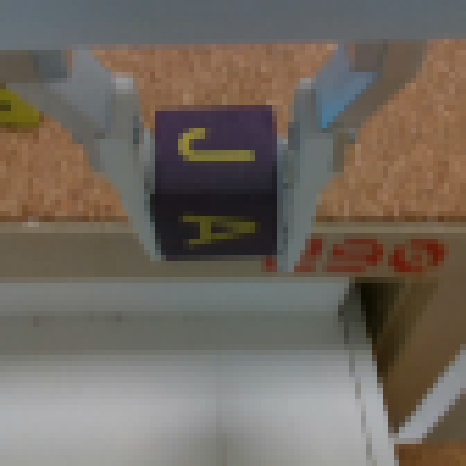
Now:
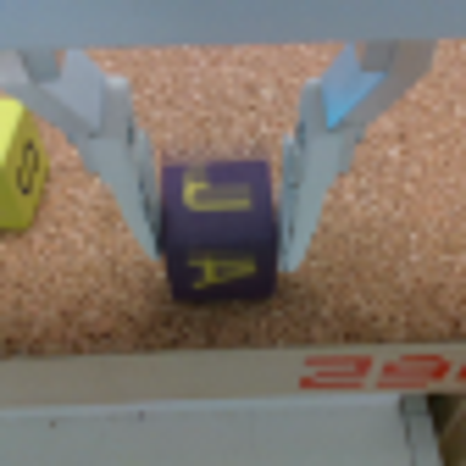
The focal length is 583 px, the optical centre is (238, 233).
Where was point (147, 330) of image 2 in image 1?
hidden
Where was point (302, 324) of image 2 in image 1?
hidden
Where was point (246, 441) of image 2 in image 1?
[210, 340]
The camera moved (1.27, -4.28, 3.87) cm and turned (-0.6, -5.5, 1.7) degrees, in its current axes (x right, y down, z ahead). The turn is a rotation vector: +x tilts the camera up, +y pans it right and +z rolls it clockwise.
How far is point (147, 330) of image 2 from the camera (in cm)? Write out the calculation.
In image 1: hidden, so can't triangulate
Depth by eye ≈ 19.1 cm
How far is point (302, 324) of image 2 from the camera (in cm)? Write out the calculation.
In image 1: hidden, so can't triangulate
Depth by eye ≈ 19.1 cm
